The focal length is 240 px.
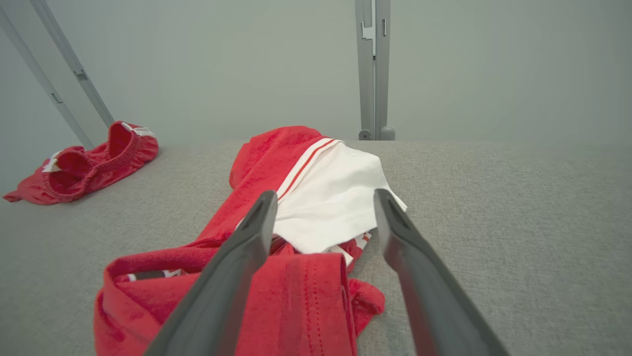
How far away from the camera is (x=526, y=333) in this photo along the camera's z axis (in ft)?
0.457

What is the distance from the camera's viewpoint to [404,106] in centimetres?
64.2

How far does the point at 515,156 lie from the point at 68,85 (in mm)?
1258

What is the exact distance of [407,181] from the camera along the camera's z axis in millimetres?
269

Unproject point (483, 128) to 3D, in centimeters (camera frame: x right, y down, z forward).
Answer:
(43.1, -12.5, 61.6)

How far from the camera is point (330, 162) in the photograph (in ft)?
0.748

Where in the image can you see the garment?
(306, 286)

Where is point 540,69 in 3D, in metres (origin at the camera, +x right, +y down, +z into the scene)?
(0.492, -0.234, 0.510)

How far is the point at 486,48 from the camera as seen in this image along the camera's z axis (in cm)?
51.8

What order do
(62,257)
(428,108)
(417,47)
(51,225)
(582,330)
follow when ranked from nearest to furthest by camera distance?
1. (582,330)
2. (62,257)
3. (51,225)
4. (417,47)
5. (428,108)

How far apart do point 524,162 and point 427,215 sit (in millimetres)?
158

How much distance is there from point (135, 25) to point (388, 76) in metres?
0.745

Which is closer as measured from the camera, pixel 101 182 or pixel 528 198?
pixel 528 198

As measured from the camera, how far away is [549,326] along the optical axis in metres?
0.140

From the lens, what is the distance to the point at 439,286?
0.208 ft

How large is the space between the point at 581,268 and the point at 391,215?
18.5 centimetres

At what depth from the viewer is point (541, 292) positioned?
0.156 metres

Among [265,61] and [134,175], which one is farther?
[265,61]
